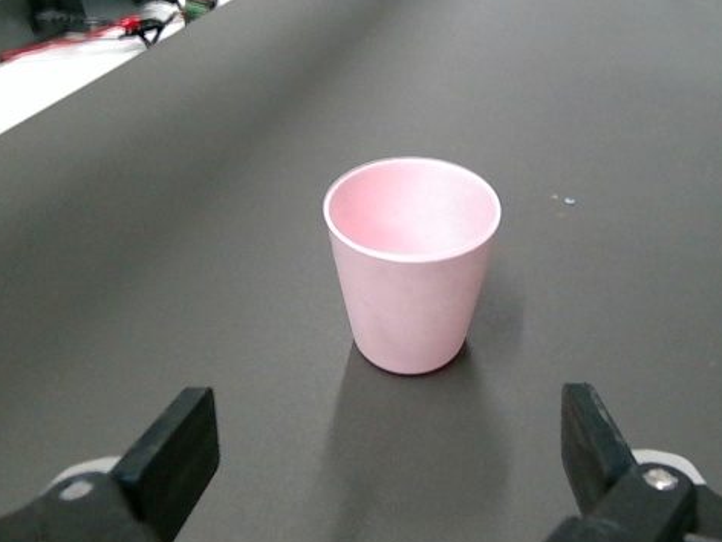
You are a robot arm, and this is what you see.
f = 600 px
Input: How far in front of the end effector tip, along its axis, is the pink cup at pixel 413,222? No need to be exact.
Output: 14 centimeters
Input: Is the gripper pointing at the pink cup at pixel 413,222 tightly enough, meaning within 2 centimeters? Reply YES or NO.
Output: NO
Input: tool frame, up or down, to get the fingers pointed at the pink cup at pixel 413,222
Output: up
